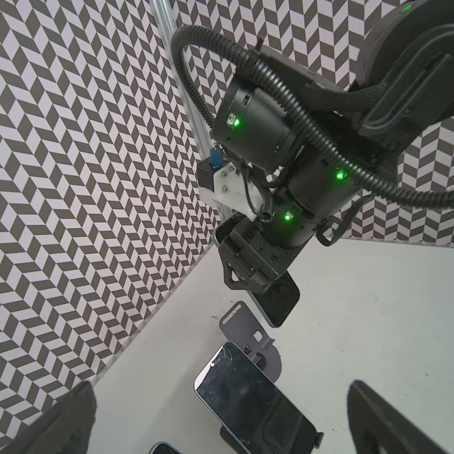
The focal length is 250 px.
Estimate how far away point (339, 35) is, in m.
0.466
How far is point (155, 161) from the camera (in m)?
0.643
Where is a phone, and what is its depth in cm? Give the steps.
Position in the image: (262, 420)
Opposite edges: (230, 433), (277, 388)
Size in the image = √((277 − 230)² + (433 − 388)²) = 65 px
Actual size ≈ 7.3 cm
Depth = focal length × actual size / size in the image = 250 × 7.3 / 65 = 28.1 cm
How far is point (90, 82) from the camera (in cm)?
50.2
